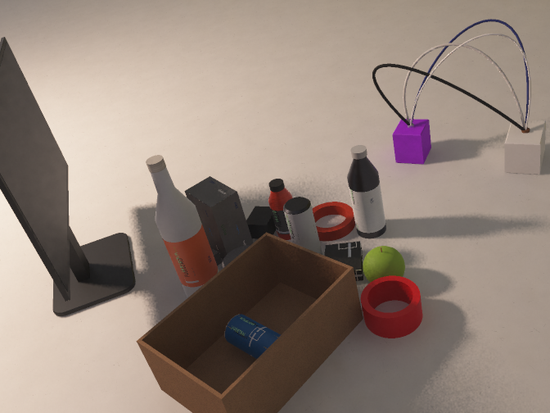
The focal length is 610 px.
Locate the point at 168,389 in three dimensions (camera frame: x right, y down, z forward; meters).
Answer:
(-0.172, 0.296, 0.989)

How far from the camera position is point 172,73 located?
223.0 cm

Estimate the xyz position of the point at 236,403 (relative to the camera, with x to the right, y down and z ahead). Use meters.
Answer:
(-0.054, 0.275, 0.850)

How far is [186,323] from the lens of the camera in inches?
39.91

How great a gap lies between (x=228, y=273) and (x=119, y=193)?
2.107 ft

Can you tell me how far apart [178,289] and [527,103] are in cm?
83.1

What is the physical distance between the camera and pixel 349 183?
1160mm

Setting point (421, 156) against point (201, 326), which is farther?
point (421, 156)

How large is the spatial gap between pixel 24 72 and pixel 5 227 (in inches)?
49.51

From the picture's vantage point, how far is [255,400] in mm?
881

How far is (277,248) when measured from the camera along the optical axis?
1103 millimetres

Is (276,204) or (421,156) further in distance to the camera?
(421,156)

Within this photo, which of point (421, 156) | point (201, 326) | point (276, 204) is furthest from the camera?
point (421, 156)

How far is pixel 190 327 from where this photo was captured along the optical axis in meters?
1.023

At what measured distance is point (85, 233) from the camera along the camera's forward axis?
1.469 metres

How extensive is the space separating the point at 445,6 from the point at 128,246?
1.508m

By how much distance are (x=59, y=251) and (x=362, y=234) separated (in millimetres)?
573

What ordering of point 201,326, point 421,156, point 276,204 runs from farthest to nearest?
point 421,156
point 276,204
point 201,326

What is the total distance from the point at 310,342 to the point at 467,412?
252 mm

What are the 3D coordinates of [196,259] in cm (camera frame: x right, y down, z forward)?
(-14.3, 9.7, 112.1)

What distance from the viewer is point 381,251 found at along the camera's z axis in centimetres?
106.8

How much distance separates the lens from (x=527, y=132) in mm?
1261
